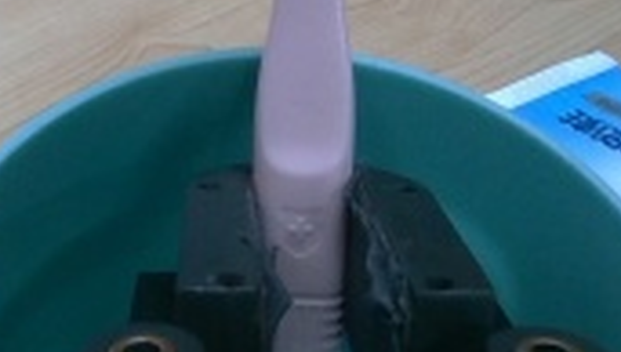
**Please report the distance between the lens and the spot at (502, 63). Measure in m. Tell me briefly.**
Along the camera's viewing axis, the spot at (502, 63) is 0.263 m out.

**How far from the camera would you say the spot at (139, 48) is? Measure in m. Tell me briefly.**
Looking through the camera, the spot at (139, 48) is about 0.240 m away.

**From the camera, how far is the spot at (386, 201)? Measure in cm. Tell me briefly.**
Seen from the camera, the spot at (386, 201) lies at a depth of 9.4 cm.

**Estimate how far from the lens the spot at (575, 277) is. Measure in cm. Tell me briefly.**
Seen from the camera, the spot at (575, 277) lies at a depth of 9.1 cm.

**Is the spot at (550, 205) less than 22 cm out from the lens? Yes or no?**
yes

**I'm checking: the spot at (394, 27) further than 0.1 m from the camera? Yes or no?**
yes

